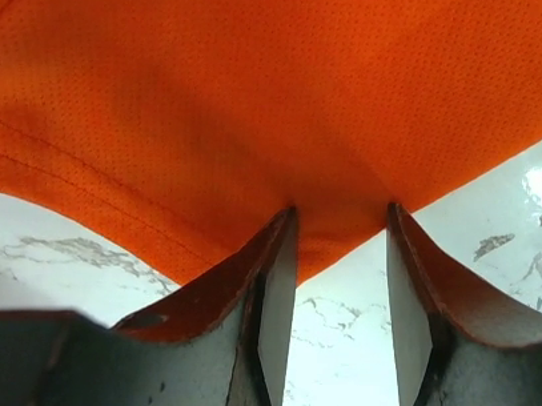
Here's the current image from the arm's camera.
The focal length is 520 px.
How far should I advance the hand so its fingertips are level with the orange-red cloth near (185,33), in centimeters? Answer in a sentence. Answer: For the fingertips to be even with the orange-red cloth near (185,33), the arm must advance 1.6cm.
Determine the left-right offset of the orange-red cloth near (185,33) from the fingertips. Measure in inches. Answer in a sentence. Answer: The side offset from the fingertips to the orange-red cloth near (185,33) works out to 1.4in left.
